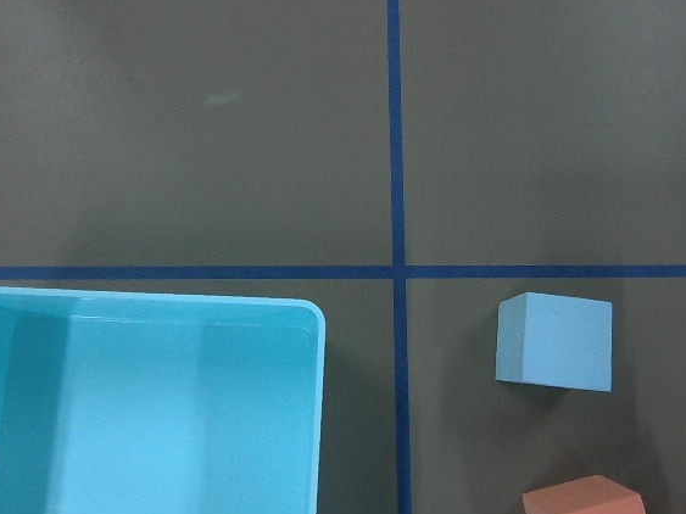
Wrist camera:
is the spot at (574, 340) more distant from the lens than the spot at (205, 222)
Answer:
no
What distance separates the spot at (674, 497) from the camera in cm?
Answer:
41.7
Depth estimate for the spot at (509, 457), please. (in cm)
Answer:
42.0
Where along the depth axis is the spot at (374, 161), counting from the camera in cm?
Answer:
45.5
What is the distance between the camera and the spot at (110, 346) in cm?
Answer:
42.5
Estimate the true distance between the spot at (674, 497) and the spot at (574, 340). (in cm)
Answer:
15.9
